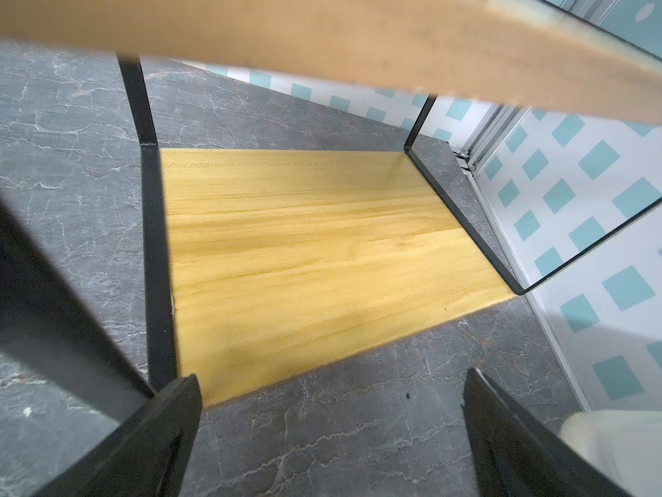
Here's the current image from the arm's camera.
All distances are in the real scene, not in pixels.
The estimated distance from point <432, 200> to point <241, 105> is 26 cm.
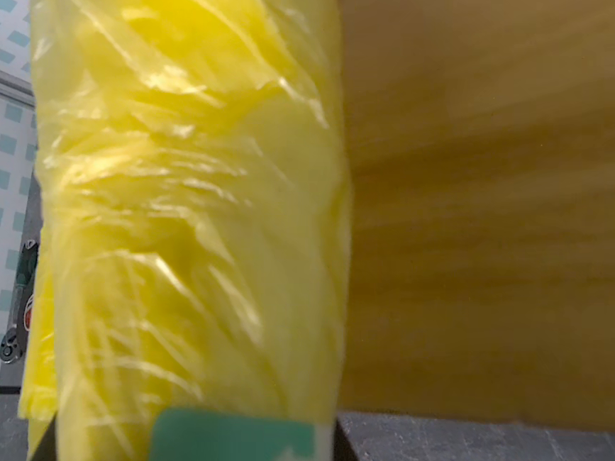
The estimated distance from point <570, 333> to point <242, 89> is 7 cm.
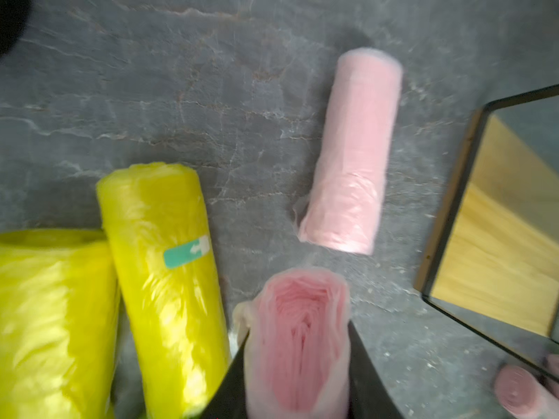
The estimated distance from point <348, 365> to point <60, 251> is 14 cm.
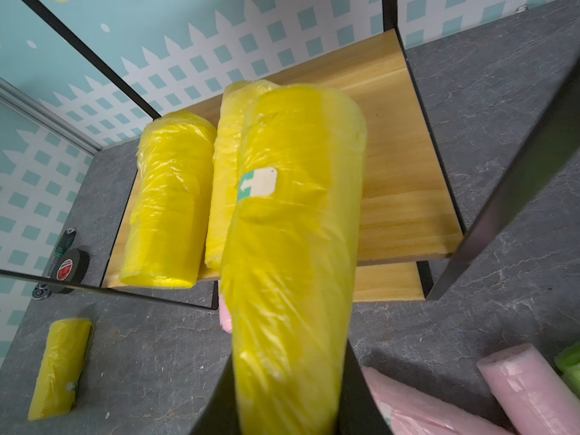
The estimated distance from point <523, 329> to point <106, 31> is 77 cm.
